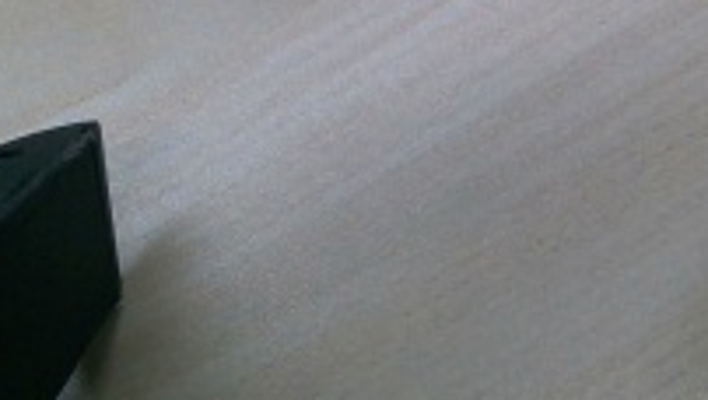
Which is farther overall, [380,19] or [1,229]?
[380,19]

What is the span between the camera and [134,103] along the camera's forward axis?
0.115 metres

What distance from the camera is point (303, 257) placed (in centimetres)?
10.5

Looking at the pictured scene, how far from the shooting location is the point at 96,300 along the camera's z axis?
0.309 feet

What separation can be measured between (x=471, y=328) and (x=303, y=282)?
0.023 meters

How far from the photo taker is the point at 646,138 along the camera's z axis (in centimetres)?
10.6

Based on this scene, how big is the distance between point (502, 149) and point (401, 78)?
0.061 ft

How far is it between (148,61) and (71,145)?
0.127 ft

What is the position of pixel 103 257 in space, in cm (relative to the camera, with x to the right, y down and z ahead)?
(-2.8, 0.6, 9.0)

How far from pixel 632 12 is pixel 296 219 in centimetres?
6.1

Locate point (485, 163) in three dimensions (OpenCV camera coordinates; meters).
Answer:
(0.019, -0.005, 0.107)

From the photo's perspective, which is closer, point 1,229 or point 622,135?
point 1,229

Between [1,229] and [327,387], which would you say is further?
[327,387]

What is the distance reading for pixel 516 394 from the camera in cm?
9.7

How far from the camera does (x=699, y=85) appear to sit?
0.356 feet

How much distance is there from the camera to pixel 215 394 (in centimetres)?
10.1

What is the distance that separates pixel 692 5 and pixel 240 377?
8.6 cm

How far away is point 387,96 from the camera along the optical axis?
11.2 centimetres

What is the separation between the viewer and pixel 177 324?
104 millimetres

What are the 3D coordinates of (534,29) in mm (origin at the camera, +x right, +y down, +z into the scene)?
(28, -26, 114)
